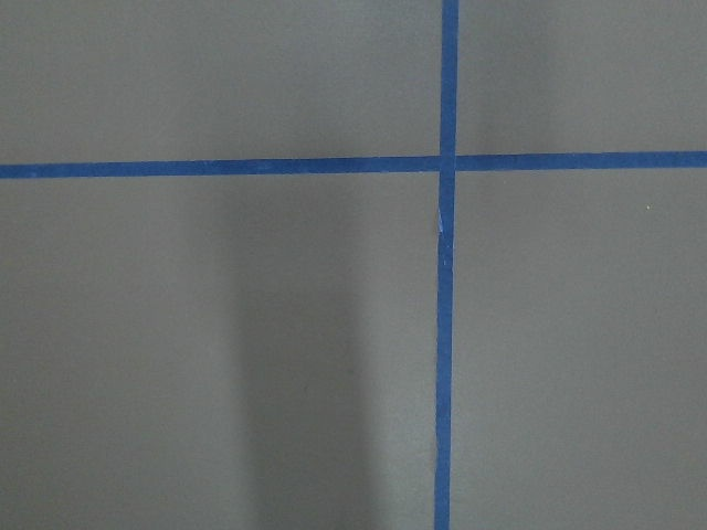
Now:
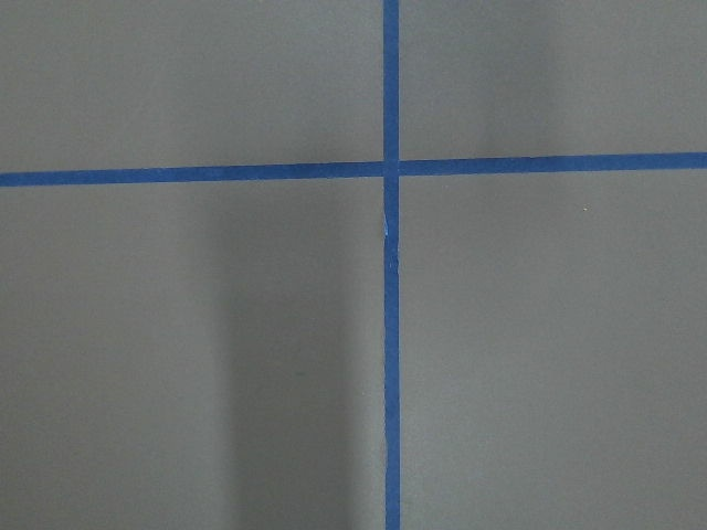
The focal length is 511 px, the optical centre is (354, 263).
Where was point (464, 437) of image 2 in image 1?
[516, 437]
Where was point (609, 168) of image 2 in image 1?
[673, 165]
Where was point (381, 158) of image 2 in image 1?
[437, 152]
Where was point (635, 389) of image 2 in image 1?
[692, 390]
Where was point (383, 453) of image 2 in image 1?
[434, 451]
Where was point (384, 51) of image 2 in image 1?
[443, 41]
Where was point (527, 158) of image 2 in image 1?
[589, 154]
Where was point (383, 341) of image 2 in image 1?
[436, 340]
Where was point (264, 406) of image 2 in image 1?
[312, 404]
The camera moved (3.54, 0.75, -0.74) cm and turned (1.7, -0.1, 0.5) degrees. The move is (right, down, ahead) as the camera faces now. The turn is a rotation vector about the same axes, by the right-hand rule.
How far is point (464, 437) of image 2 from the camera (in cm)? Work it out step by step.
Match in image 1: (516, 437)
Lens distortion: small
Without the rotation = (516, 437) rotated by (-1.7, 0.1, -0.5) degrees = (520, 453)
Parallax in x = 520 - 464 = 56 px
Pixels from centre = 520 - 354 = 166 px
Depth = (focal length * move right - pixels from centre * move ahead) / parallax = (511 * 3.54 - 166 * (-0.74)) / 56 = (1808.94 - (-122.84)) / 56 = 1931.78 / 56 = 34.5 cm
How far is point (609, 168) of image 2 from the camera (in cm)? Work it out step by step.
Match in image 1: (673, 165)
Lens distortion: small
Without the rotation = (673, 165) rotated by (-1.7, 0.1, -0.5) degrees = (672, 178)
Parallax in x = 672 - 609 = 63 px
Pixels from centre = 672 - 354 = 318 px
Depth = (focal length * move right - pixels from centre * move ahead) / parallax = (511 * 3.54 - 318 * (-0.74)) / 63 = (1808.94 - (-235.32)) / 63 = 2044.26 / 63 = 32.4 cm
